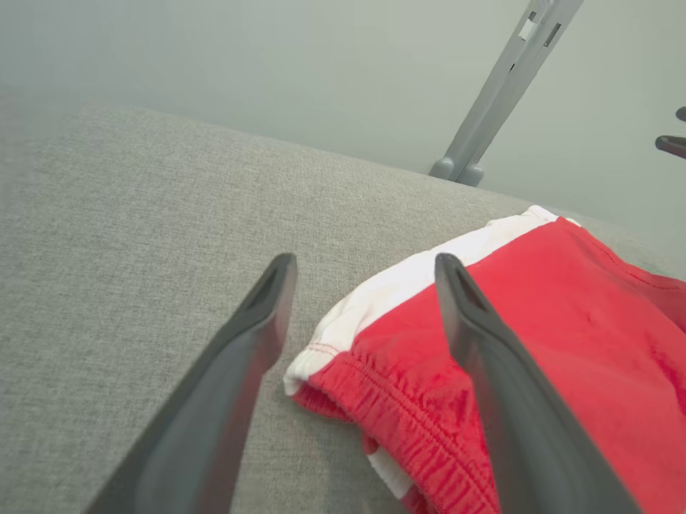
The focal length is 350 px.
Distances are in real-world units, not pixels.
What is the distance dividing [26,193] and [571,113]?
2.458 feet

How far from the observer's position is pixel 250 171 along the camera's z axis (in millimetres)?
253

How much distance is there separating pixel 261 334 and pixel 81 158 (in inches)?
8.43

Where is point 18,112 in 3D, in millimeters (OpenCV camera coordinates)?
(-222, -99, 233)

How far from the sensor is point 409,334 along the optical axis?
153 mm

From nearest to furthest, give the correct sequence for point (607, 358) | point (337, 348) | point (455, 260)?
point (455, 260)
point (337, 348)
point (607, 358)

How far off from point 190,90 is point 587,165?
75.5 cm

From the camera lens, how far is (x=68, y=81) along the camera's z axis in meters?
0.520

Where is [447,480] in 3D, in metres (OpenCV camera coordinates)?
(0.032, 0.069, 0.107)

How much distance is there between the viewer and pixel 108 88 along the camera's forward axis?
533 mm

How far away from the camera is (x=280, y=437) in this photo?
14.0cm

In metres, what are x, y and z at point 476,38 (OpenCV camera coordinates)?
(0.204, -0.332, 0.507)

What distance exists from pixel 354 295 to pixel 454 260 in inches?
3.23

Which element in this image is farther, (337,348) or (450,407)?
(337,348)

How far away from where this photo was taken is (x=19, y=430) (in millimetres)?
119

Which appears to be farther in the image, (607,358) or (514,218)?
(514,218)

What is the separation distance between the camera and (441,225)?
27.4cm

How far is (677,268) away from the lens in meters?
0.364

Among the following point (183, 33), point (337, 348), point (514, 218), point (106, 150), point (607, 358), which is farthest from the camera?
point (183, 33)

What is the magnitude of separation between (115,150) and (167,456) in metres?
0.237

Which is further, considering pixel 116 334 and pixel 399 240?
pixel 399 240

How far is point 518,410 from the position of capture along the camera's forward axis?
0.062 metres

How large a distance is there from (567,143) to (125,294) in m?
0.757
